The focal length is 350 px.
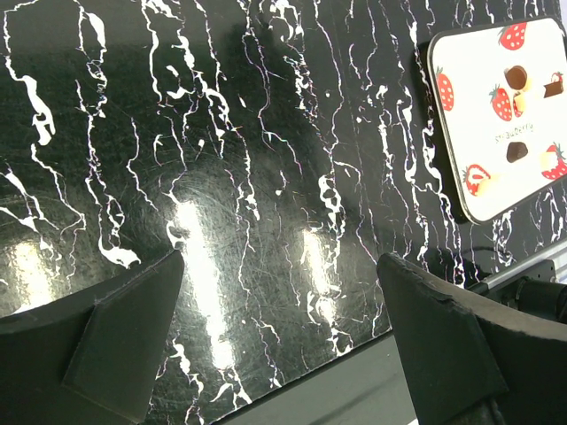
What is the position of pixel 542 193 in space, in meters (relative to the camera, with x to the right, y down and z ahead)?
(0.439, -0.038, 0.581)

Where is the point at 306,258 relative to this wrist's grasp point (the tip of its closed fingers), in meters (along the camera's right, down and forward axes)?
(0.025, 0.027, 0.221)

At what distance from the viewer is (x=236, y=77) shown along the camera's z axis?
33.6 cm

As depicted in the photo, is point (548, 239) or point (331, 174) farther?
point (548, 239)

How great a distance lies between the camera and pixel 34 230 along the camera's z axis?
0.262 metres

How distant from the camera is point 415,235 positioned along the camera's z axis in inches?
17.49

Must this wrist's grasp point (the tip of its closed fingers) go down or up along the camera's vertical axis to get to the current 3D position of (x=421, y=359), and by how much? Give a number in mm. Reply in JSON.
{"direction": "down", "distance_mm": 25}

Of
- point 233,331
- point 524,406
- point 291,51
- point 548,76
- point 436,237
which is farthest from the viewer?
point 548,76

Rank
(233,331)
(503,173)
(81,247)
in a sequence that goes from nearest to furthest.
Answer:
(81,247) < (233,331) < (503,173)

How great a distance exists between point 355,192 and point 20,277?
12.75 inches

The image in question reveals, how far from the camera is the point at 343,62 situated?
1.292 feet

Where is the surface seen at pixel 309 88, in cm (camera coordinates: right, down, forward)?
(2.7, -13.8, 37.3)

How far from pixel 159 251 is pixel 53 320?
0.789 ft

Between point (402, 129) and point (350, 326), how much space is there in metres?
0.250

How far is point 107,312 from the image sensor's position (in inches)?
3.43

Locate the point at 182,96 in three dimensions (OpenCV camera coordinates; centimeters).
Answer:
(-9.3, -10.9, 31.3)

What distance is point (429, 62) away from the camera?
43.7 cm

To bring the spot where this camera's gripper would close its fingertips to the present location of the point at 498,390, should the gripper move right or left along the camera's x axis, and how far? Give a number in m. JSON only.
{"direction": "right", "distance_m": 0.044}

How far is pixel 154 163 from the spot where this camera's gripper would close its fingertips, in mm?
200

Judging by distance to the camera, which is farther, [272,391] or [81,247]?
[272,391]

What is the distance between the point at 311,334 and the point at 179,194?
0.663 ft

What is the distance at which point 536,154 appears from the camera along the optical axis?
1.849 feet

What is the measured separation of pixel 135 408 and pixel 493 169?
21.87 inches

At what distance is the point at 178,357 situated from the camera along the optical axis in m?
0.310

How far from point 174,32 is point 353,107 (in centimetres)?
20.5

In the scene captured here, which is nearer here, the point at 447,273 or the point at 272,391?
the point at 272,391

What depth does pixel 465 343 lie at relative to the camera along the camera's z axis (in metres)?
0.080
